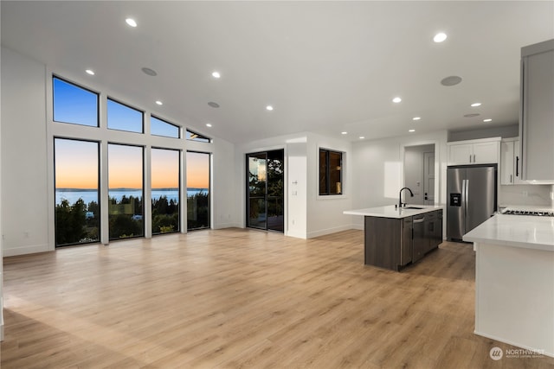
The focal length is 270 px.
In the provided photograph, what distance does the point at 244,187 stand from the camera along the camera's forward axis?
8.49 metres

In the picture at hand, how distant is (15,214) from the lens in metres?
5.13

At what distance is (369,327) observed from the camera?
2.49 meters

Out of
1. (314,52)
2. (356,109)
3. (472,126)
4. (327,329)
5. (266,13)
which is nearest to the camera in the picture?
(327,329)

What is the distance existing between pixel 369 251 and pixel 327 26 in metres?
3.34

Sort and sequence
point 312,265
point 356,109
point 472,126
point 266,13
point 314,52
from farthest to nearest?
1. point 472,126
2. point 356,109
3. point 312,265
4. point 314,52
5. point 266,13

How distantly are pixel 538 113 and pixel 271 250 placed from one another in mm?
4453

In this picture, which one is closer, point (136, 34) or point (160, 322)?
point (160, 322)

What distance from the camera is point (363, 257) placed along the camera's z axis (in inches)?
181

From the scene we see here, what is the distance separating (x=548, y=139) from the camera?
205cm

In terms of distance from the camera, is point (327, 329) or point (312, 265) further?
point (312, 265)

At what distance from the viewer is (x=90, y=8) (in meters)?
3.50

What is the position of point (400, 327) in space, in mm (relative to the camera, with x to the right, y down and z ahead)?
(1149, 1331, 2494)

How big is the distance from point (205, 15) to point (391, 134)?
5.38m

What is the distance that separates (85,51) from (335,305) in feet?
18.4

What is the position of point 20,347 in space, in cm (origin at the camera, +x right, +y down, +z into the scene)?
(-211, 134, 220)

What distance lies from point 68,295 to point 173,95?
160 inches

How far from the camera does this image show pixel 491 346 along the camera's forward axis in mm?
2193

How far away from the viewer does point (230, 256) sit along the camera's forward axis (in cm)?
504

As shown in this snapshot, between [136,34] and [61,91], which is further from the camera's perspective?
[61,91]

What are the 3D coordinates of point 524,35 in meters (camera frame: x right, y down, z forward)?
(2.80, -1.69, 3.04)

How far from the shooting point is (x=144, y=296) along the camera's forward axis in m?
3.21

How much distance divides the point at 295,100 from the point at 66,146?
16.7ft
